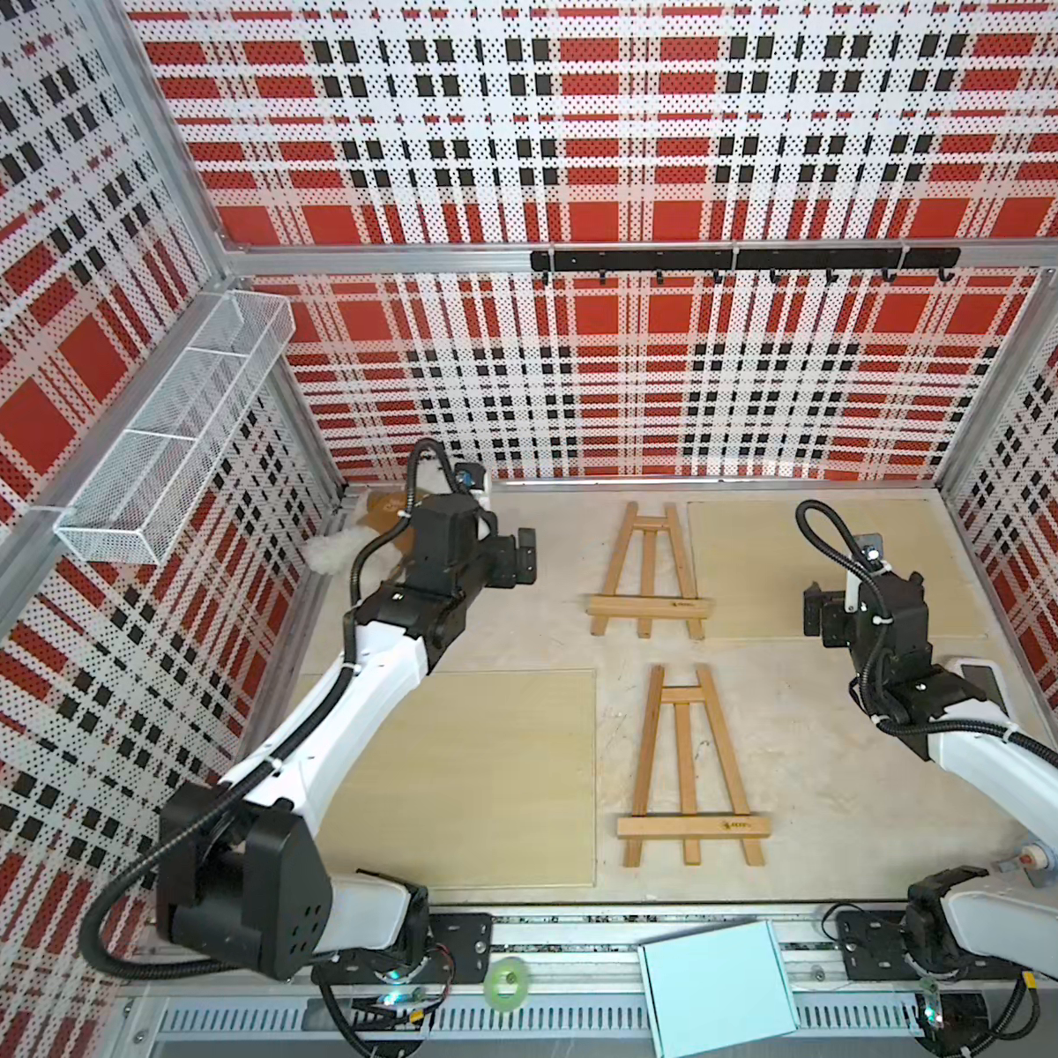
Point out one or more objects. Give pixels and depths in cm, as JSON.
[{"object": "green tape roll", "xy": [514, 965], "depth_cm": 74.1}, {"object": "black hook rail", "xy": [774, 259], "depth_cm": 90.1}]
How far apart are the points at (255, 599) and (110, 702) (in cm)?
30.8
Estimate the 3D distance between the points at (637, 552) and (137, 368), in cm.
74.4
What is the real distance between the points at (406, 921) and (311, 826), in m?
0.28
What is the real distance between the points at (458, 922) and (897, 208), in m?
1.08
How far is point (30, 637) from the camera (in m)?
0.63
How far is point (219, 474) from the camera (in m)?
0.93
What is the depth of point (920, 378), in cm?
111.1
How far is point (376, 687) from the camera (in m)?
0.52
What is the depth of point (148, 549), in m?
0.64
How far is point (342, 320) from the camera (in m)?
1.01
